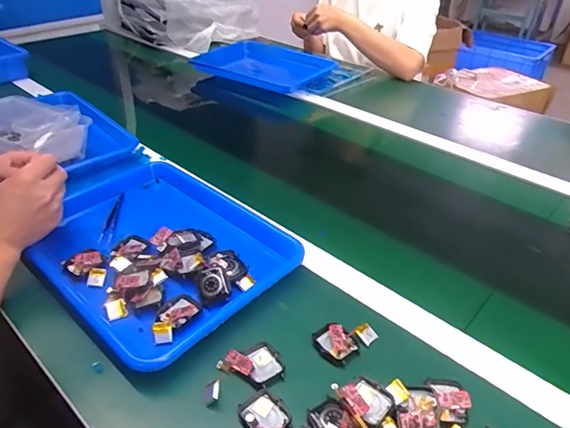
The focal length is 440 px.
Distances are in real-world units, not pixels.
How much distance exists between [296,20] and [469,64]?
1.807 meters

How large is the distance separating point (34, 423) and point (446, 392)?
0.508 metres

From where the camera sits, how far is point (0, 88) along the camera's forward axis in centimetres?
108.4

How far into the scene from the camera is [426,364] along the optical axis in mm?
464

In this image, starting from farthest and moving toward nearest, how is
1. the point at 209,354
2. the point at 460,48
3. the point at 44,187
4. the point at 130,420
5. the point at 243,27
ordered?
the point at 460,48, the point at 243,27, the point at 44,187, the point at 209,354, the point at 130,420

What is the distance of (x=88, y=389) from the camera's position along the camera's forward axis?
43.0 cm

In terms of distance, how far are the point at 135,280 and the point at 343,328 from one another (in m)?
0.240

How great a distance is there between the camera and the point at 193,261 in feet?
1.788

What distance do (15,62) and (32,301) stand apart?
817mm

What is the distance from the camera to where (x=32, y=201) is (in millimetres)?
505

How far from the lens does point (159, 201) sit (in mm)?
696

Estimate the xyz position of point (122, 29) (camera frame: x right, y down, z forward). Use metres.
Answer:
(-0.516, -0.584, 1.401)

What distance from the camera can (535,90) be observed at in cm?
220.0

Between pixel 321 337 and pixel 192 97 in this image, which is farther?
pixel 192 97

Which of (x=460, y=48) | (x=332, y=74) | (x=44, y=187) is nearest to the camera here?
(x=44, y=187)

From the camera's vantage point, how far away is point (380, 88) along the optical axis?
1.159 metres

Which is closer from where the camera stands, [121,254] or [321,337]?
[321,337]

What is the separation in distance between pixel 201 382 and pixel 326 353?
5.11 inches

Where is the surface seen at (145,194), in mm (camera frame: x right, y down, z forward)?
(-218, -30, 690)

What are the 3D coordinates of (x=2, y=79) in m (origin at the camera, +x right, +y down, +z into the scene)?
(-0.668, -0.318, 1.044)

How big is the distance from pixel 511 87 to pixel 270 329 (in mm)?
2352

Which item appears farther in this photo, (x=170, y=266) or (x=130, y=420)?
(x=170, y=266)

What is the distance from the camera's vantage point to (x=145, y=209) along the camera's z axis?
0.673 meters
